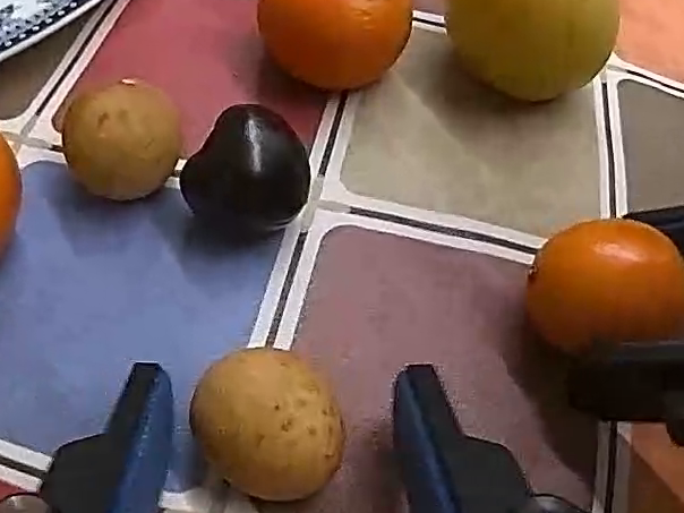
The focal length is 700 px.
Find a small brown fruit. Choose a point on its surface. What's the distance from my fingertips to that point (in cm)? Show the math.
Where the fingertips would meet: pixel (280, 388), depth ≈ 13.1 cm
Small brown fruit: pixel (268, 424), depth ≈ 10.8 cm
Forward = object depth - fingertip depth = 10.8 - 13.1 = -2.3 cm
Right of the fingertips ≈ -0.2 cm
Down from the fingertips ≈ 0.0 cm
Total distance = sqrt(forward^2 + right^2 + down^2) = sqrt((-2.3)^2 + (-0.2)^2 + 0.0^2) = 2.3 cm
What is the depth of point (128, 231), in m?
0.15
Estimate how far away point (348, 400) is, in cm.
13.3
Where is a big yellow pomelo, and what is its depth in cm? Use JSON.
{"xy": [531, 7], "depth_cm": 15.6}
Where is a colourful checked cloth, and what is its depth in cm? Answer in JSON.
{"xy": [110, 299], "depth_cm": 14.4}
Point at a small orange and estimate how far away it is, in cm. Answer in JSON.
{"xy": [608, 284], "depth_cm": 12.2}
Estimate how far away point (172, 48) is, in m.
0.19
